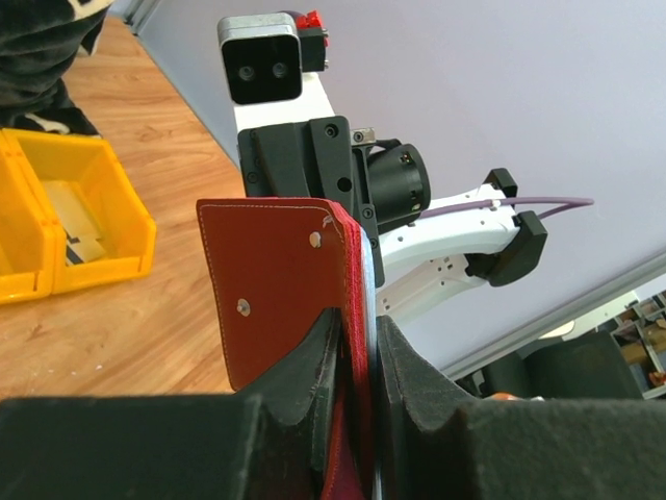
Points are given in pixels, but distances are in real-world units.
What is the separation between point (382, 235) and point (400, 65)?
1.745 ft

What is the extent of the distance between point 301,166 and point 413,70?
66.3 cm

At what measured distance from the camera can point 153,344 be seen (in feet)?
1.88

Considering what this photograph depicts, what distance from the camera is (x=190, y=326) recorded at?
62.6 cm

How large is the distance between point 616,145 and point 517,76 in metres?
0.20

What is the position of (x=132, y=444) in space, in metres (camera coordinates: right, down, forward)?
(-0.014, 0.014, 0.032)

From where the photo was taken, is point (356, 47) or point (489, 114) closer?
point (489, 114)

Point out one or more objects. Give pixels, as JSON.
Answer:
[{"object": "red cover", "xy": [273, 282]}]

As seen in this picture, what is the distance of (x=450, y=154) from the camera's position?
0.84m

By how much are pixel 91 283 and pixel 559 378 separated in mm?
2640

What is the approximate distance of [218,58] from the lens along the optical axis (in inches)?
37.72

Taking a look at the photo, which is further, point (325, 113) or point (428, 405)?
point (325, 113)

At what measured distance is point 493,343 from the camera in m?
0.92

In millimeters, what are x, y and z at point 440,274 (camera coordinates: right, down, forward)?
(135, 30, 552)

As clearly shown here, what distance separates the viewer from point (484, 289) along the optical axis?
0.89 metres

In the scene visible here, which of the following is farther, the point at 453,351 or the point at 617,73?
the point at 453,351

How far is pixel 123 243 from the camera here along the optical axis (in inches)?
23.46

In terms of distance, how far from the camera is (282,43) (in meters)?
0.24
